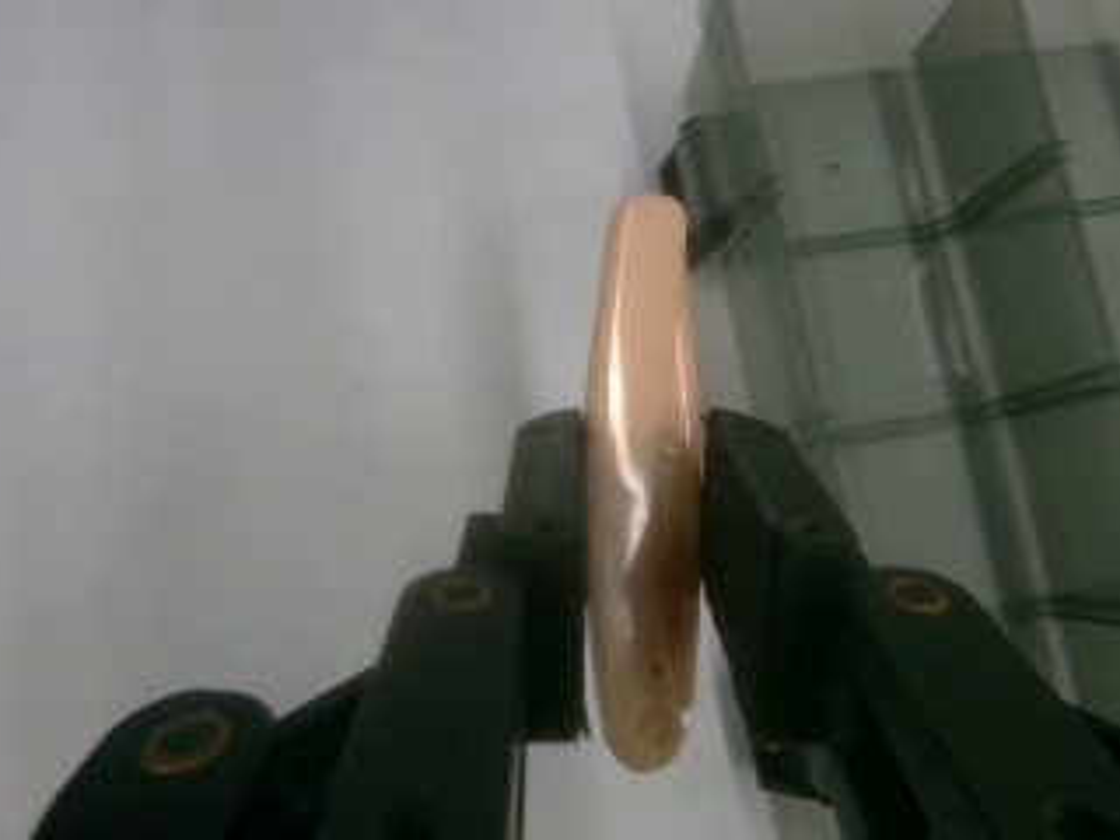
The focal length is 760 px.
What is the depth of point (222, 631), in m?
0.166
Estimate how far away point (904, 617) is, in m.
0.065
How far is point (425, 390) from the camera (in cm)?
17.7
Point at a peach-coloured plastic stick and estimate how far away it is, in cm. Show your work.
Location: (642, 428)
Edge pixels: (638, 197), (651, 768)
Span in pixels = sqrt((651 - 638)^2 + (768 - 197)^2) = 571 px
Actual span: about 7.0 cm
Distance = focal length * actual span / span in pixels = 760 * 7.0 / 571 = 9.3 cm
